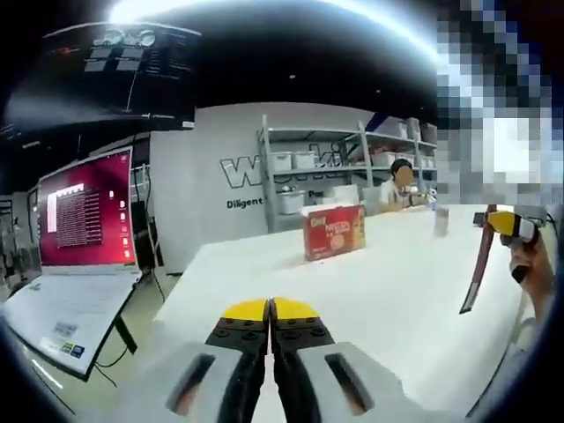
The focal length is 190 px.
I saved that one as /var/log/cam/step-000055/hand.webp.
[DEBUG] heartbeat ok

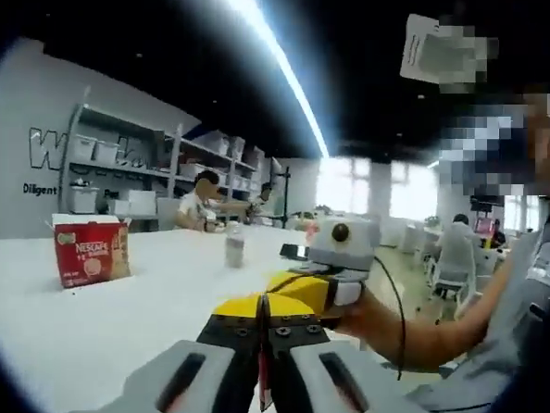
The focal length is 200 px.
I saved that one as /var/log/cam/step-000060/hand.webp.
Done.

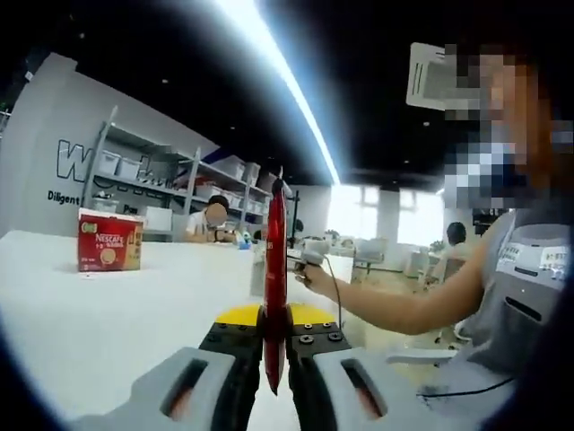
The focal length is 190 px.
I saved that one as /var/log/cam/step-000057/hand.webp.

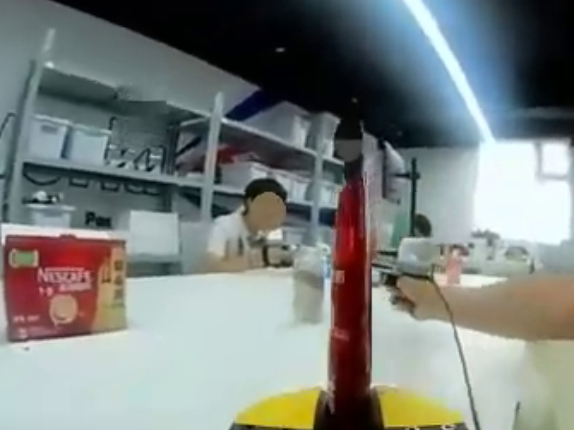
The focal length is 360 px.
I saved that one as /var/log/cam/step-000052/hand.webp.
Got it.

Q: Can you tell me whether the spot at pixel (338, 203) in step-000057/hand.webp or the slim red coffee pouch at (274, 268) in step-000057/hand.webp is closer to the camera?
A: The slim red coffee pouch at (274, 268) in step-000057/hand.webp
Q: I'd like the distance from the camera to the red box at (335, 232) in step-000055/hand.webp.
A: Approx. 0.618 m
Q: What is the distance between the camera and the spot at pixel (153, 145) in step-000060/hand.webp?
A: Approx. 2.550 m
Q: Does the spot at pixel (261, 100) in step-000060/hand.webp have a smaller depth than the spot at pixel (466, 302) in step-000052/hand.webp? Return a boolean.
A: False
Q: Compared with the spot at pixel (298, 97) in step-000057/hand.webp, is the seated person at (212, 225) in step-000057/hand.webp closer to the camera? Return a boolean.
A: True
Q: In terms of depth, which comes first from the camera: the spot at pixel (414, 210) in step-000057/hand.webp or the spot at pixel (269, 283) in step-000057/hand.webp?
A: The spot at pixel (269, 283) in step-000057/hand.webp
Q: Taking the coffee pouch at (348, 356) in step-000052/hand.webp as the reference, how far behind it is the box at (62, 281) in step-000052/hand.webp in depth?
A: Approx. 0.421 m
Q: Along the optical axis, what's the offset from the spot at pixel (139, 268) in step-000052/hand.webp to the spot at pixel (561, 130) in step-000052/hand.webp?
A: Approx. 1.225 m
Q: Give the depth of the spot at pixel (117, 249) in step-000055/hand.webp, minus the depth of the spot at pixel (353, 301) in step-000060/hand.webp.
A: 0.082 m
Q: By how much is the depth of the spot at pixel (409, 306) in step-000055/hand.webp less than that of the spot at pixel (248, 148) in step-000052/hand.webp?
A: 3.463 m
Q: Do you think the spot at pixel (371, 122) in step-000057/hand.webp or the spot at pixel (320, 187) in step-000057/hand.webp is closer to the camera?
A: The spot at pixel (371, 122) in step-000057/hand.webp
